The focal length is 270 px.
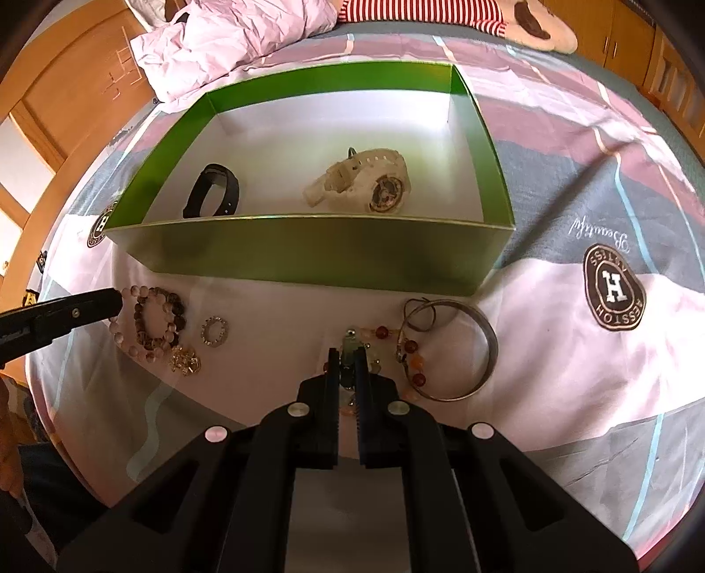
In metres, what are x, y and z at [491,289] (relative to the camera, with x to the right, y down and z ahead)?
(0.093, 0.001, 0.158)

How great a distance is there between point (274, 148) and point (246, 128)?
0.071 m

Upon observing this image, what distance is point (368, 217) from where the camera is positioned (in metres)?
0.109

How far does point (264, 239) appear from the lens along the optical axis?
135mm

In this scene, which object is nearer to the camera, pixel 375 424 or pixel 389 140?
pixel 375 424

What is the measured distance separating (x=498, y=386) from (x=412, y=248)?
3.88 inches

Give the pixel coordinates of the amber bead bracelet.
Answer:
(417, 363)

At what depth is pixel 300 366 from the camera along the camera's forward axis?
0.161 metres

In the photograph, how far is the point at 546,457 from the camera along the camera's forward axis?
110mm

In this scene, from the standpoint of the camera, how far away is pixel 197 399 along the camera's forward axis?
158mm

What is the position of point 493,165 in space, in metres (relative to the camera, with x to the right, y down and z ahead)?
(0.077, -0.064, 0.119)

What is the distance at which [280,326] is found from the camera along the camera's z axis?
0.569ft

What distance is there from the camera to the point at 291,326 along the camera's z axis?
172mm

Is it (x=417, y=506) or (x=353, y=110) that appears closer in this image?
(x=417, y=506)

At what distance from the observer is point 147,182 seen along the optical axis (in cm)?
18.8

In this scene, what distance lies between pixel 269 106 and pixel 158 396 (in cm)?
30.8

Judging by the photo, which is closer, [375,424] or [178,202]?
[375,424]

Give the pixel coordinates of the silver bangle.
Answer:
[467, 348]

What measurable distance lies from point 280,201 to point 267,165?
59 mm
